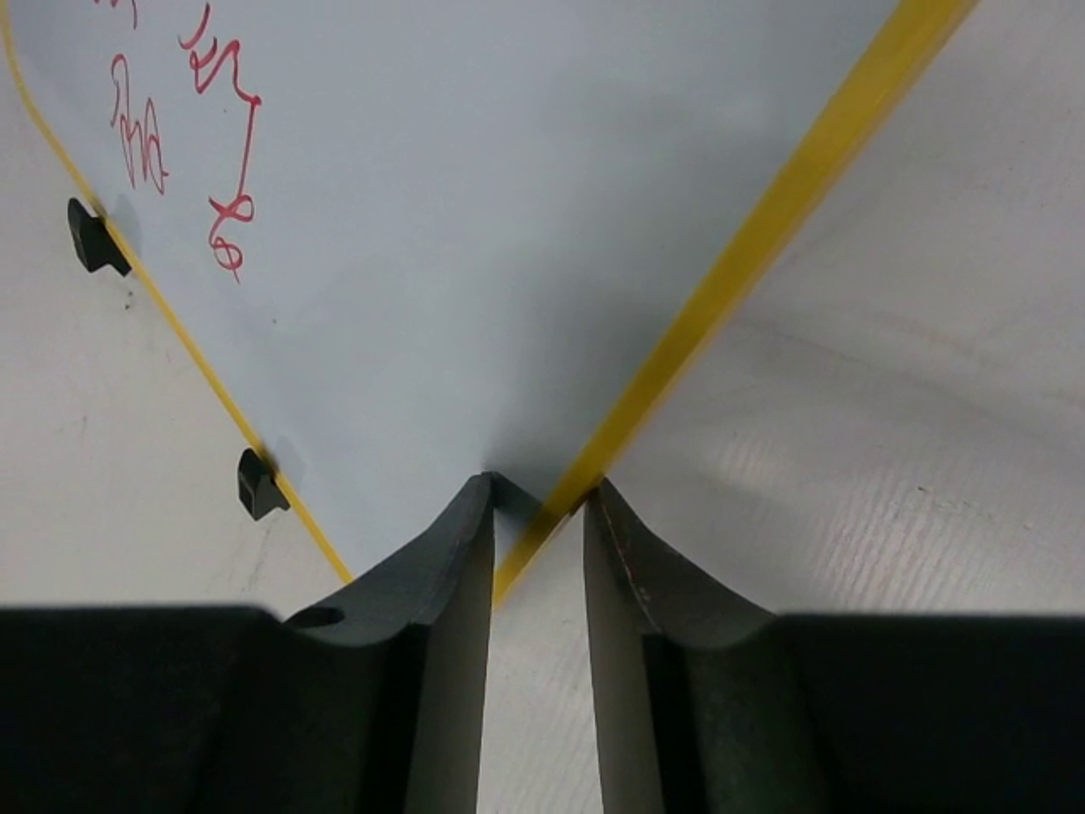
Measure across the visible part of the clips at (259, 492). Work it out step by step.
Actual size ≈ 2.2 cm
Edges: (240, 460), (270, 511)
Size in the image = √((270 - 240)² + (511 - 460)²) = 59 px
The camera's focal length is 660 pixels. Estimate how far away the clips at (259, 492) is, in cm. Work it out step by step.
Depth = focal length · actual size / size in the image = 660 · 2.2 / 59 = 24.6 cm
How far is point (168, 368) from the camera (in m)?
0.306
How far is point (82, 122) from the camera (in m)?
0.257
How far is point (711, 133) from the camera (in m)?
0.110
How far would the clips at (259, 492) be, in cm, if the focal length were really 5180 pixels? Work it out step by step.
Depth = focal length · actual size / size in the image = 5180 · 2.2 / 59 = 193.2 cm
